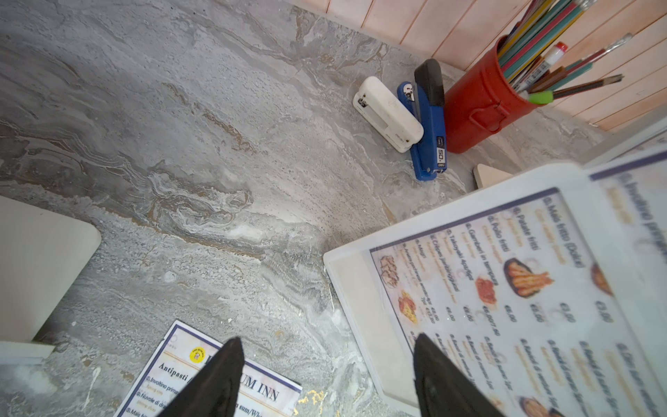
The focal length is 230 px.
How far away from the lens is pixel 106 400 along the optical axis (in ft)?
0.636

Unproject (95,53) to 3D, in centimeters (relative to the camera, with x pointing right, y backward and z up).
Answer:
(-24.8, -24.9, 16.0)

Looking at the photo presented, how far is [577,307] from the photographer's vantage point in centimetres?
11.2

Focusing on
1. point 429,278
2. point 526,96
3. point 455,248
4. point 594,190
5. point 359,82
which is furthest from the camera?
point 359,82

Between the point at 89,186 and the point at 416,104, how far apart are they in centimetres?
39.6

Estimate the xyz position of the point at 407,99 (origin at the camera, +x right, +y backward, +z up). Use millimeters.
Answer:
(121, -351, 160)

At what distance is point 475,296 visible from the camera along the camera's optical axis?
149 millimetres

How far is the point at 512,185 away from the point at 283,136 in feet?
0.791

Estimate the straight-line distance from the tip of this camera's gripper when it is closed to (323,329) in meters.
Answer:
0.176

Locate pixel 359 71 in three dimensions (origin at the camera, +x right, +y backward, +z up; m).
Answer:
(0.048, -0.351, 0.199)

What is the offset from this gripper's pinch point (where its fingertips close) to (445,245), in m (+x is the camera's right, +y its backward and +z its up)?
(0.078, -0.060, 0.030)

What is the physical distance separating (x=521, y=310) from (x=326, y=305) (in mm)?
179

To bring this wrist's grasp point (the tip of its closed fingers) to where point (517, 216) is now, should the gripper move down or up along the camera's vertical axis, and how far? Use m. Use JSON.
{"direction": "up", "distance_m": 0.049}

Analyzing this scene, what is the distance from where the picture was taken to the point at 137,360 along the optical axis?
20.5 cm

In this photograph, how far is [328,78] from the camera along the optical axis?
33.2cm

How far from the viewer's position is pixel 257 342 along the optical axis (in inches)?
9.28

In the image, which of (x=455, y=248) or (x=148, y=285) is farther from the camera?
(x=148, y=285)

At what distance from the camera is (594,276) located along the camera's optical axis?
0.105 m

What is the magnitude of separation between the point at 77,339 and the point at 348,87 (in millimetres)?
391

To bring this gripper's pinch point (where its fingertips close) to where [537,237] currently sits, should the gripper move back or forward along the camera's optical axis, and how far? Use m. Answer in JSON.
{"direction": "forward", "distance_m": 0.022}

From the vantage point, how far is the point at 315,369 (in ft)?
0.806

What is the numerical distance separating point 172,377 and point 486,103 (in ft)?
1.427

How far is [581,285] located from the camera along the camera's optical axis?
0.359 feet

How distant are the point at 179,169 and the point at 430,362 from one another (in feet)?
0.895

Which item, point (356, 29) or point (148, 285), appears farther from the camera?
point (356, 29)

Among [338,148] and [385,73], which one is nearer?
[338,148]

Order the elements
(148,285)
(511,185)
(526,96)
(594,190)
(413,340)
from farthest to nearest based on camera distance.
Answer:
(526,96) > (148,285) > (413,340) > (511,185) > (594,190)
